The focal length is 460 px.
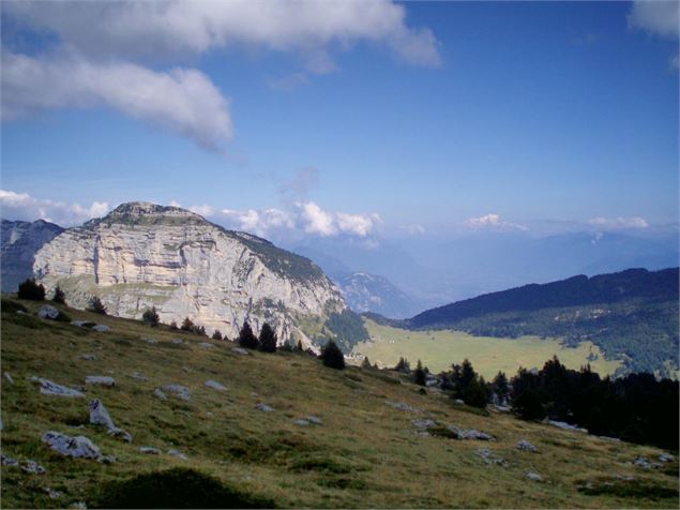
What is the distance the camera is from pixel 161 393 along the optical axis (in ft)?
126

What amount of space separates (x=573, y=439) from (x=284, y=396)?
46769 millimetres

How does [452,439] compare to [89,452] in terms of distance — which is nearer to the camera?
[89,452]

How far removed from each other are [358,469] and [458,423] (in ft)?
131

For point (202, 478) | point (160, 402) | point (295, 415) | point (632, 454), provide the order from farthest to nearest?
point (632, 454) > point (295, 415) > point (160, 402) > point (202, 478)

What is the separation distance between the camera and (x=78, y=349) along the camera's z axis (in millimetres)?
50375

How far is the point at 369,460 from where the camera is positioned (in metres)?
33.8

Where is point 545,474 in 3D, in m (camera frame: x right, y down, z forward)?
(18.24, 19.42, 40.81)

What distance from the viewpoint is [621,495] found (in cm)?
3512

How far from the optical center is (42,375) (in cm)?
3472

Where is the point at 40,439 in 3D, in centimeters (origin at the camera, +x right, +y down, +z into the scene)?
(-1399, 862, 2147)

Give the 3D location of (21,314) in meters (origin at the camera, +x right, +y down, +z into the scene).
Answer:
(-41.86, 7.82, 60.56)

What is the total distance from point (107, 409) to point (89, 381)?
6.46m

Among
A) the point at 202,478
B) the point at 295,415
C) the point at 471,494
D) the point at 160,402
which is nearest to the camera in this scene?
the point at 202,478

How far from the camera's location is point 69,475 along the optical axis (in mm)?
19094

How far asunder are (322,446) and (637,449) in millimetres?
58507

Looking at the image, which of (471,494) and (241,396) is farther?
(241,396)

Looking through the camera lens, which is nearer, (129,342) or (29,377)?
(29,377)

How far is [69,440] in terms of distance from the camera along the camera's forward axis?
21594mm

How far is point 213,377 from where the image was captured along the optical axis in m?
57.0

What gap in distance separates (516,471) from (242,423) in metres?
24.0

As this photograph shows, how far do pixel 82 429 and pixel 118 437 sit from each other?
189cm

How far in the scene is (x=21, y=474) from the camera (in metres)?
18.0
